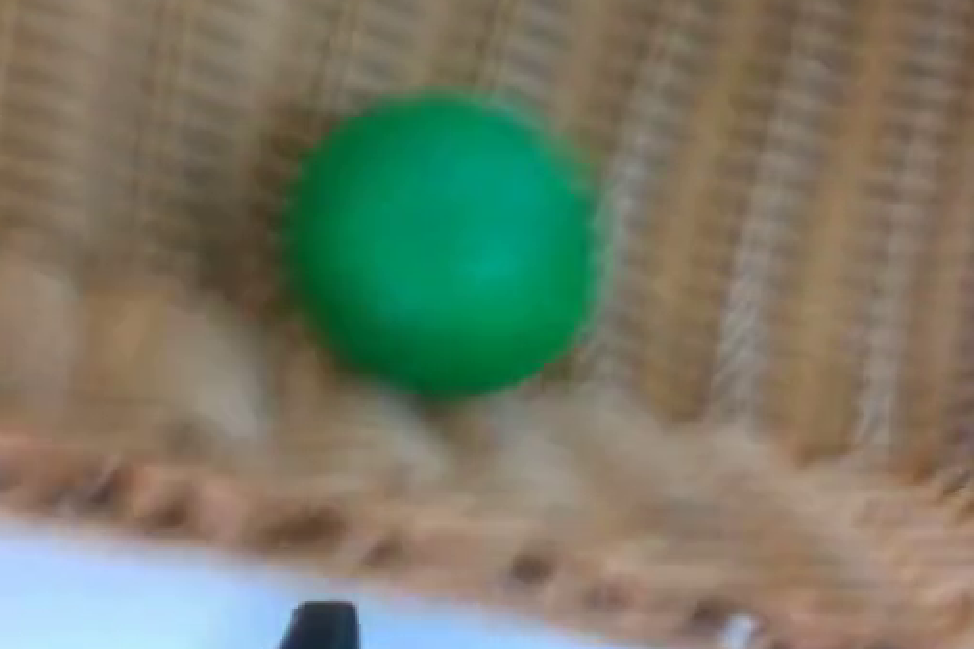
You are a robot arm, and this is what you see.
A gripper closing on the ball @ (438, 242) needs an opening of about 4.4 cm.
